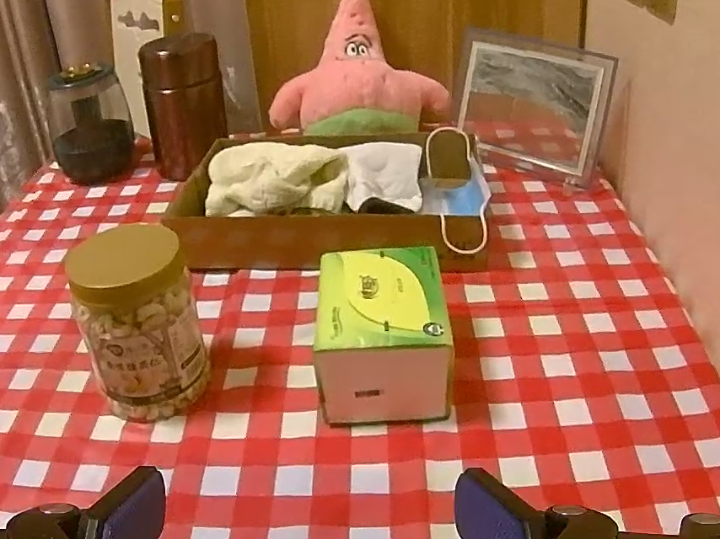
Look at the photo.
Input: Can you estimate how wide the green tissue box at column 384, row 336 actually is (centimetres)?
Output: 9.7
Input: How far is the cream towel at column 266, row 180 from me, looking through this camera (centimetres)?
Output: 65.9
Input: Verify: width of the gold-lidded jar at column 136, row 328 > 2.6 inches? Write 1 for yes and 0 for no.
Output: 1
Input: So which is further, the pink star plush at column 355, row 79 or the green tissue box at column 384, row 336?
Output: pink star plush
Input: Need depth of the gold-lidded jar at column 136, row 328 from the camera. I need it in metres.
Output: 0.457
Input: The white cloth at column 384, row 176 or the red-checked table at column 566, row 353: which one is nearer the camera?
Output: red-checked table
